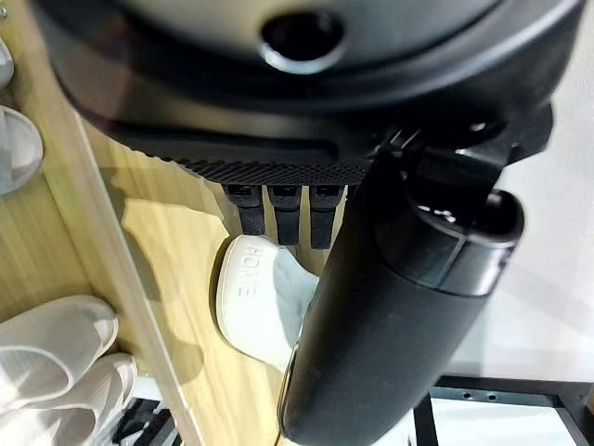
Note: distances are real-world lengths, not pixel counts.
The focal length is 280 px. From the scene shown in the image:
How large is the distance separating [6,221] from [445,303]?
0.469 metres

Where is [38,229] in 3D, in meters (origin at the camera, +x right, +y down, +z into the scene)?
(-0.344, -0.007, 0.355)

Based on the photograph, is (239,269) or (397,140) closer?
(397,140)

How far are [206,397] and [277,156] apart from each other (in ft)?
0.545

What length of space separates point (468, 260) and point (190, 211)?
0.139 meters

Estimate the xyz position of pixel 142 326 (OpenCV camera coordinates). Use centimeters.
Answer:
(-8.1, 4.5, 13.6)

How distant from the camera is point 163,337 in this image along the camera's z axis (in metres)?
0.139

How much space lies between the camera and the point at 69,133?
100mm

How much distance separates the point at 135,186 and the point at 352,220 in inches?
4.13

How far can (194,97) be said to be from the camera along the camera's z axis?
0.164 ft

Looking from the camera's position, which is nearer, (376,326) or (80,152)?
(376,326)

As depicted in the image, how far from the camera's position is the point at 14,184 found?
0.310 m

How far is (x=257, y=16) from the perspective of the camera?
0.130 ft

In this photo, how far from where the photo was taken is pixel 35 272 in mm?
351

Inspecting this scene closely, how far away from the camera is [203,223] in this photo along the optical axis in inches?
6.38

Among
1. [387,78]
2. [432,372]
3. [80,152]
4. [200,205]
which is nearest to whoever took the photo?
[387,78]

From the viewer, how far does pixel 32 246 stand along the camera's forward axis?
0.349m

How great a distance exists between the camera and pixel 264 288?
17.2cm

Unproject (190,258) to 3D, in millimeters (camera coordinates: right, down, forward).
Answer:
(-65, 13, 153)

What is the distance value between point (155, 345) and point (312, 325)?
103mm

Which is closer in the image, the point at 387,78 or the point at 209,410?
the point at 387,78

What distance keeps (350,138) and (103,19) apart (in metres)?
0.044

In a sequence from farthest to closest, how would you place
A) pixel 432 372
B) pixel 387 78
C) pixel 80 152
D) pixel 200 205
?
pixel 200 205
pixel 80 152
pixel 432 372
pixel 387 78
